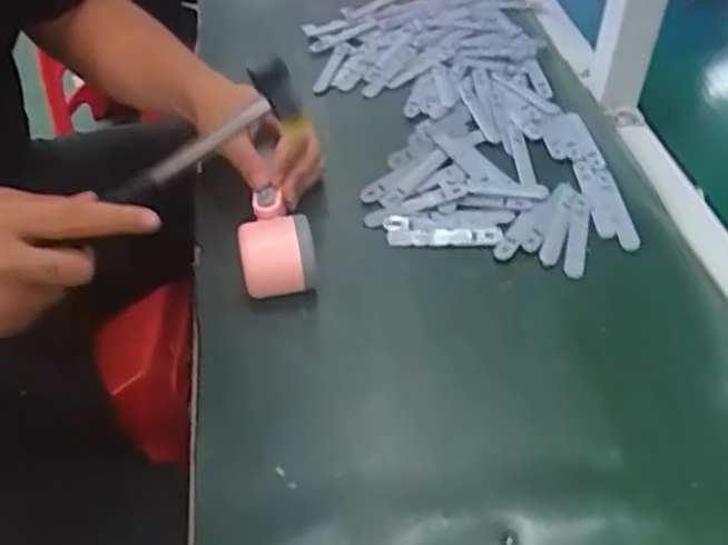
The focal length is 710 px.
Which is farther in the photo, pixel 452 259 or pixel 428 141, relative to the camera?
pixel 428 141

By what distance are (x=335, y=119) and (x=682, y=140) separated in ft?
1.974

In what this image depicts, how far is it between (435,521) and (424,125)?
39.3 centimetres

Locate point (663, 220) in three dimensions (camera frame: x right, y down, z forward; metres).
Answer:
(0.255, -0.044, 0.607)

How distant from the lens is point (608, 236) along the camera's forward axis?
1.980ft

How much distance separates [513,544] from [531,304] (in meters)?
0.189

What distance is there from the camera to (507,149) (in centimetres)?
67.9

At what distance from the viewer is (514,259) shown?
0.587 metres

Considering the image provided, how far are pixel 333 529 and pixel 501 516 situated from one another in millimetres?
105

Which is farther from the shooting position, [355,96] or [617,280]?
[355,96]

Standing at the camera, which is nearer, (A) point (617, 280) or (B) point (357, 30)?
(A) point (617, 280)

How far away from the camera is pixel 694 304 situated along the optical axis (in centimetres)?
54.2

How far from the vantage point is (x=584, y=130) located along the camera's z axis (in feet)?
2.287

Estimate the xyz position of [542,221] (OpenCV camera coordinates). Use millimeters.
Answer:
(154, -44, 613)

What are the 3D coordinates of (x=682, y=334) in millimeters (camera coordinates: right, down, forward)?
(234, 45, 524)

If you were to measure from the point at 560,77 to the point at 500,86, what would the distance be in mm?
72

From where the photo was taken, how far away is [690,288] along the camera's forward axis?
55.2 cm

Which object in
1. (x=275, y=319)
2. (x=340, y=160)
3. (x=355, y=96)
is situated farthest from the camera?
(x=355, y=96)

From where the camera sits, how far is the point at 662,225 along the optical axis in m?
0.603

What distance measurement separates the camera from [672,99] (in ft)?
3.334

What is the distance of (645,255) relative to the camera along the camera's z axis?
0.584m

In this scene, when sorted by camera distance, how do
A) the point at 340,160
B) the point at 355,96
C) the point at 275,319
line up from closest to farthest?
the point at 275,319 → the point at 340,160 → the point at 355,96

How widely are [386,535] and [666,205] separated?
0.378m
